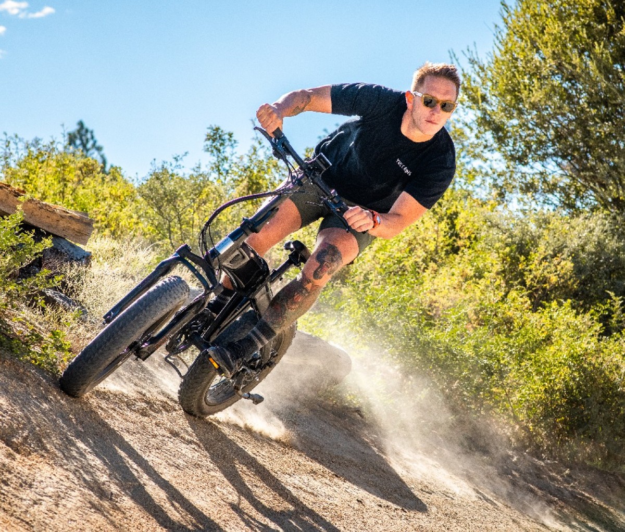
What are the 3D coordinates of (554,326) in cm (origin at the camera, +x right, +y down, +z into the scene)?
(386, 96, 1031)

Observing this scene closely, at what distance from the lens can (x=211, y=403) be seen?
15.6ft

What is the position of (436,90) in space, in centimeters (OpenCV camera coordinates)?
(80, -112, 416)

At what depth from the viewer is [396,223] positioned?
13.0ft

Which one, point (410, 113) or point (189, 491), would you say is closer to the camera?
point (189, 491)

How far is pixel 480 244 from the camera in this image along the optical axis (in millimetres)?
14531

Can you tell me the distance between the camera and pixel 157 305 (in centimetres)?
369

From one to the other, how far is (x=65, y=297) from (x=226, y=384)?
6.58ft

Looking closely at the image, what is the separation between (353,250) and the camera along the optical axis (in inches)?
168

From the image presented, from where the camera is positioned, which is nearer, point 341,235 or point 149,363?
point 341,235

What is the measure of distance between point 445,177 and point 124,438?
2.60 meters

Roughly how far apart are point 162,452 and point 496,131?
16914mm

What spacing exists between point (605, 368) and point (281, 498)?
6530mm

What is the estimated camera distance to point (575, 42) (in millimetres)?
16750

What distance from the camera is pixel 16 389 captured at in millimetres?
3520

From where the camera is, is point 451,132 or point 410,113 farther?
point 451,132

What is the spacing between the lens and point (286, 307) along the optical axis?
4164 mm

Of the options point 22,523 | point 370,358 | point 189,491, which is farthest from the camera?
point 370,358

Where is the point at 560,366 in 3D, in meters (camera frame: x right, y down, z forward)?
(3.40, 1.37, 8.88)

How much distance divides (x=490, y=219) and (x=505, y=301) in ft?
12.8

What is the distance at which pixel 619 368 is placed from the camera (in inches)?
360

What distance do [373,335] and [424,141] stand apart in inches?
162

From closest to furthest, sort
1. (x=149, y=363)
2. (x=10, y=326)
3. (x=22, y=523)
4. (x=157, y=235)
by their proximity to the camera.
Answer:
(x=22, y=523)
(x=10, y=326)
(x=149, y=363)
(x=157, y=235)
